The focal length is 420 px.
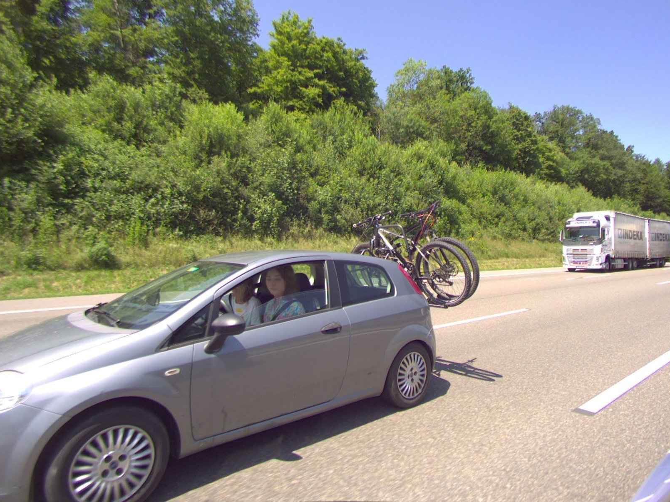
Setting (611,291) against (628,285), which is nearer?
(611,291)

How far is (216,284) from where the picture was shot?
404cm

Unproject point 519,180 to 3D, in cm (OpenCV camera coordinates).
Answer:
(2166, -803, 4816)

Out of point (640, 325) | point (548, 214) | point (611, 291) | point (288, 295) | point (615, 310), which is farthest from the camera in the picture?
point (548, 214)

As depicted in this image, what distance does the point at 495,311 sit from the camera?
9.61m

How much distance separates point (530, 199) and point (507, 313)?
147 ft

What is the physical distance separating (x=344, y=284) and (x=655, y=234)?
3946 centimetres

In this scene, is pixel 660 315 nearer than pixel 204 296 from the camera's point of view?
No

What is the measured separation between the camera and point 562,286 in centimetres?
1610

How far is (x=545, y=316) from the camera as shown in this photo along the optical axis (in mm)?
8885

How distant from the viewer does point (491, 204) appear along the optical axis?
42.6 m

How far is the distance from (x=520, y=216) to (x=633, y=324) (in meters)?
39.5

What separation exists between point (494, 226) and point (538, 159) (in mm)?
39097

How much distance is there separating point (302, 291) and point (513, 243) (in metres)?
39.9

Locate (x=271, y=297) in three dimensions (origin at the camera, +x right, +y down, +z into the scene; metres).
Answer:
(-0.68, 0.47, 4.43)

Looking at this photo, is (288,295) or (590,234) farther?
(590,234)

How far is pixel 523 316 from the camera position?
9.04 meters

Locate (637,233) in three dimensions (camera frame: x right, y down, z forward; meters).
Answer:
(22.50, -1.24, 30.20)

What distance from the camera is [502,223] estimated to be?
133ft

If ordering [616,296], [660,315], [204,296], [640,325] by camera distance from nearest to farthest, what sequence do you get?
[204,296], [640,325], [660,315], [616,296]

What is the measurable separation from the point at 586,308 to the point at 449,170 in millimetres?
32737

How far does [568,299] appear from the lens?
11.9m

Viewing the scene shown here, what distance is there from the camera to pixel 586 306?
10289mm
